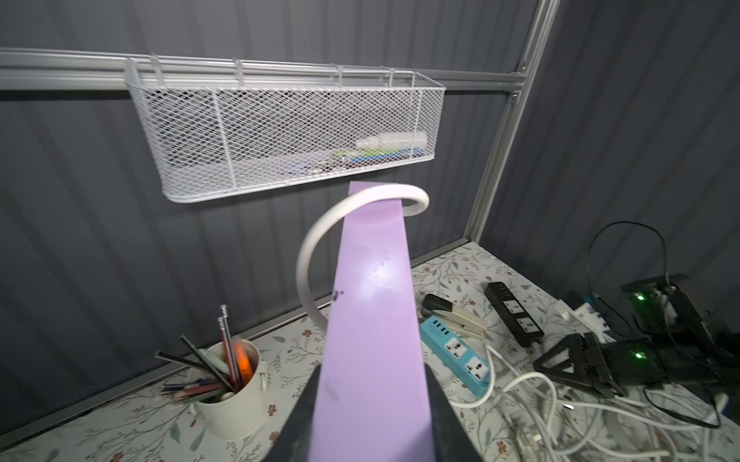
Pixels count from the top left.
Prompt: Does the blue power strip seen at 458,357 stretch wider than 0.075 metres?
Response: no

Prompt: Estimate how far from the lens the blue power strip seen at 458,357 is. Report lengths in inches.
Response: Its depth is about 20 inches.

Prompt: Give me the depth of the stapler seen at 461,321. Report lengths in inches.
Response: I'd say 23 inches.

